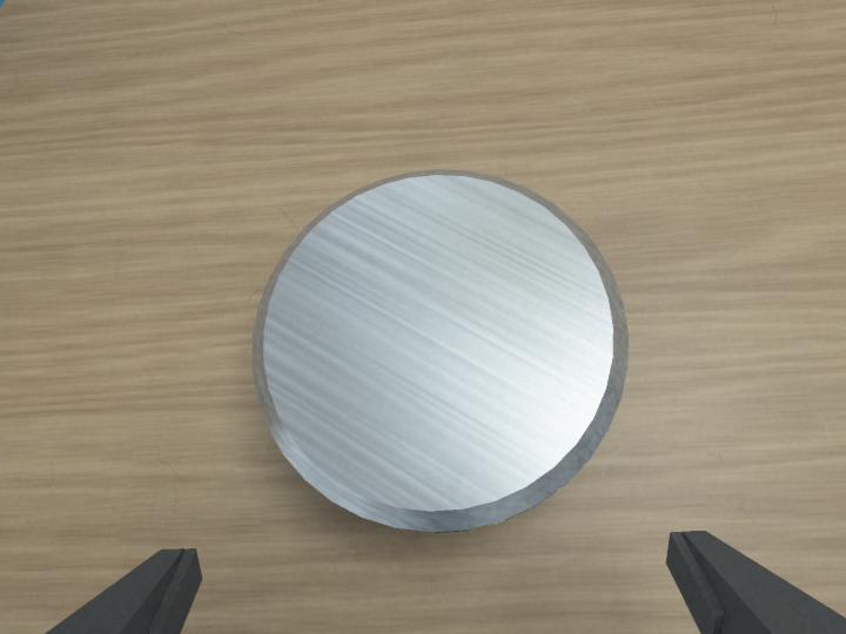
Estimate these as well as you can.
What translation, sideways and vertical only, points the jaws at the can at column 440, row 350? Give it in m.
0.002 m to the right, 0.019 m up.

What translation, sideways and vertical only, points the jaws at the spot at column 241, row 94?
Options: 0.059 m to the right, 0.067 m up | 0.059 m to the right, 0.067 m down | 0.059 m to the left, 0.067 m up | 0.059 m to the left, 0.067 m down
0.059 m to the left, 0.067 m up

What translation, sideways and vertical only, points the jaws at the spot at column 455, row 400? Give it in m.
0.005 m to the right, 0.011 m up.

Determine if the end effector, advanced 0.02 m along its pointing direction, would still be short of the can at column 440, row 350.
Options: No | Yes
Yes

